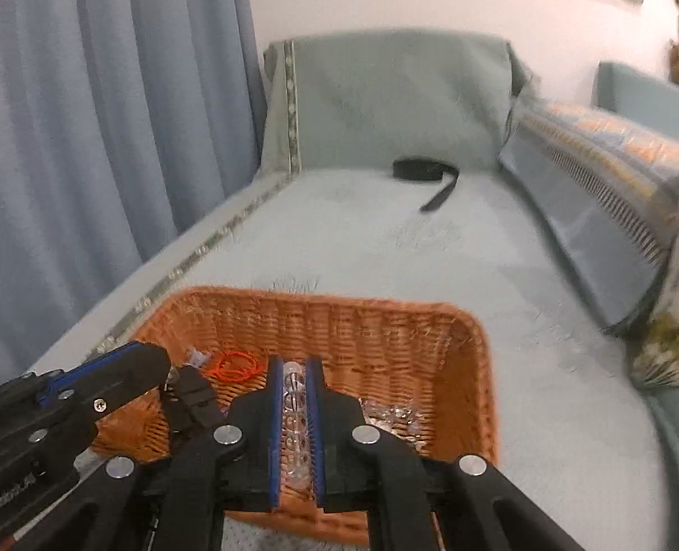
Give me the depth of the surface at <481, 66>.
around 82.2 cm

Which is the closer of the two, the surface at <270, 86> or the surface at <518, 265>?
the surface at <518, 265>

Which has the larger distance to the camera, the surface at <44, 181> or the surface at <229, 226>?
the surface at <229, 226>

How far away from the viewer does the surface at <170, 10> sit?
around 55.8 cm

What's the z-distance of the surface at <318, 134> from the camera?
around 99.4 cm

